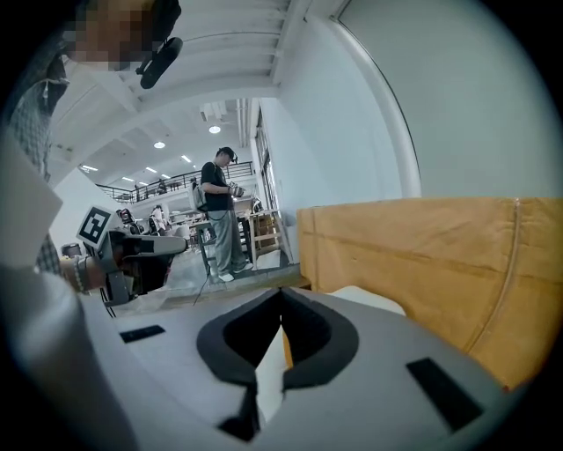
[INFO] depth excess of point (206,117) over point (244,284) (m): 2.15
[INFO] depth excess of point (281,211) over point (318,107) (m): 1.93
[INFO] depth excess of point (262,195) over point (226,248) (m): 4.36
[INFO] camera depth of point (254,168) (m): 5.86
[INFO] 3D distance between point (281,211) and point (206,117) (m): 4.55
